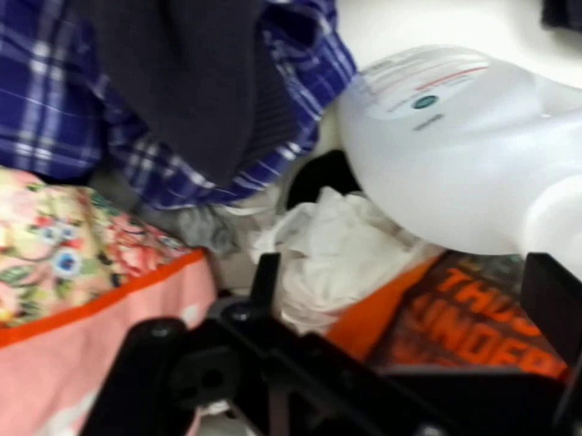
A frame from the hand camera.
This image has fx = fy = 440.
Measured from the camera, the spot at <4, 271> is 28 cm away.
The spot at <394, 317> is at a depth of 34 cm.
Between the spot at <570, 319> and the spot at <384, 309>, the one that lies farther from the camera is the spot at <384, 309>.
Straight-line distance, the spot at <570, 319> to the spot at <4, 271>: 30 cm.
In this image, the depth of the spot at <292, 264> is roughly 39 cm.
